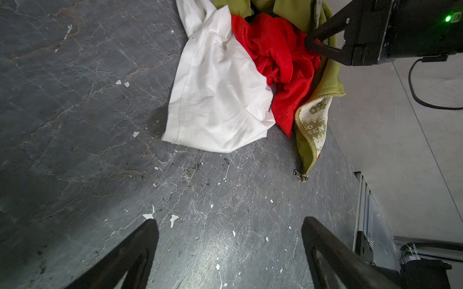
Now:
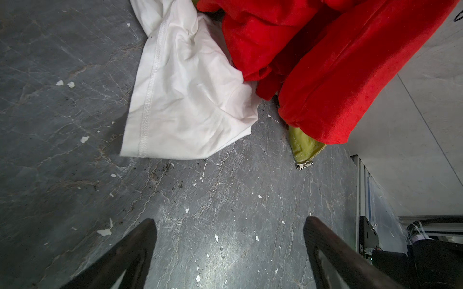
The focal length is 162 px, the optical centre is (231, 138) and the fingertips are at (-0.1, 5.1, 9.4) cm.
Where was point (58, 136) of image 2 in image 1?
[116, 129]
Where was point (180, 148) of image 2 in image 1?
[209, 140]
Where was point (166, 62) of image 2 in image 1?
[201, 62]
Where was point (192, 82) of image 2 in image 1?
[221, 83]
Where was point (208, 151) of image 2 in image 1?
[232, 147]
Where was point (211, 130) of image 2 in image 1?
[235, 128]
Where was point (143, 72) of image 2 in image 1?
[182, 69]
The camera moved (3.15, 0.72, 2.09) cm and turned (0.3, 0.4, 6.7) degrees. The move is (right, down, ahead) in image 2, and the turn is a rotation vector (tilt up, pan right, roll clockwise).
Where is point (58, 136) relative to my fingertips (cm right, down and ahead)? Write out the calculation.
In image 1: (116, 129)
Lens distortion: small
With the camera's turn undone = (116, 129) rotated by (-0.3, -0.4, -6.7) degrees = (114, 143)
Parallax in x = 114 − 58 = 56 px
Pixels from centre = 114 − 231 = -117 px
Depth = (focal length × move right − pixels from centre × move ahead) ÷ parallax = (162 × 3.15 − (-117) × 2.09) ÷ 56 = (510.3 − (-244.53)) ÷ 56 = 754.83 ÷ 56 = 13.5 cm
Right of the camera = (x − centre x) × depth ÷ focal length = (58 − 231) × 13.5 ÷ 162 = -14.4 cm
Down from the camera = (y − centre y) × depth ÷ focal length = (136 − 138) × 13.5 ÷ 162 = -0.2 cm
From the fingertips = (right, down, depth) − fingertips = (-14.4, -0.2, 13.5) − (-0.1, 5.1, 9.4) = (-14.3, -5.3, 4.1) cm
Would the fingertips close on that exact spot? no
